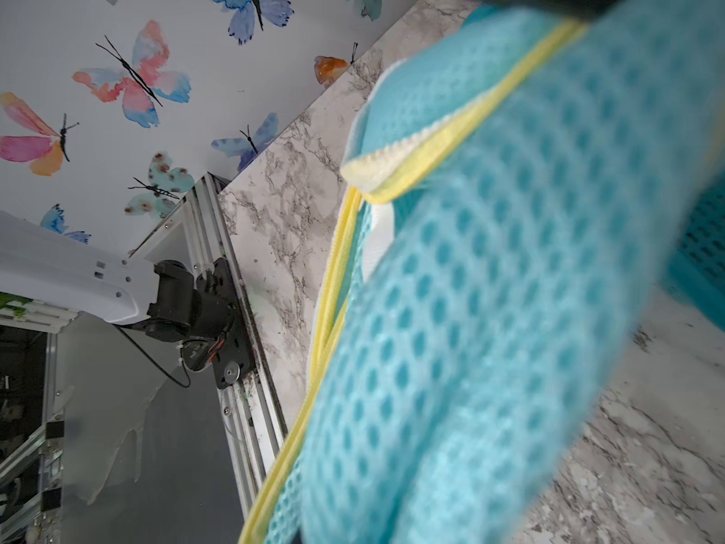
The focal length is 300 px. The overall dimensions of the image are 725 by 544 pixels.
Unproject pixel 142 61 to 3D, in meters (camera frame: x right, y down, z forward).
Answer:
(-0.339, -0.301, 0.453)

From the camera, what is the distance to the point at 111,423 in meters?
0.544

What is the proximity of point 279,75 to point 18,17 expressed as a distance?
34.0cm

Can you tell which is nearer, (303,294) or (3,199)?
(303,294)

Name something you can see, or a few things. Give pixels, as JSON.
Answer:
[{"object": "bag", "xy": [505, 283]}]

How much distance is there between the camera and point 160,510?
17.69 inches

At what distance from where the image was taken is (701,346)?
0.851 feet

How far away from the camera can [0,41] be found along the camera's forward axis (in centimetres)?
37.0

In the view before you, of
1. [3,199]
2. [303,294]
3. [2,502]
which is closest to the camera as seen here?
[303,294]

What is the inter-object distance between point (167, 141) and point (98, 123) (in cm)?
9.9

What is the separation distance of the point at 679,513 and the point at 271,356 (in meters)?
0.427

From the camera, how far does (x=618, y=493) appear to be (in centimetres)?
25.8

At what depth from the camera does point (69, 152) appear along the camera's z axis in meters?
0.487

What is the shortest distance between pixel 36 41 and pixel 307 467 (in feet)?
2.041

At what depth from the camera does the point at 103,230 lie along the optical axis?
1.967 ft

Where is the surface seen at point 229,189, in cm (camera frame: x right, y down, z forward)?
(-25.6, -14.8, 57.7)

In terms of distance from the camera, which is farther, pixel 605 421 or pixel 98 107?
pixel 98 107

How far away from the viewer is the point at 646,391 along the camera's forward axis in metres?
0.266
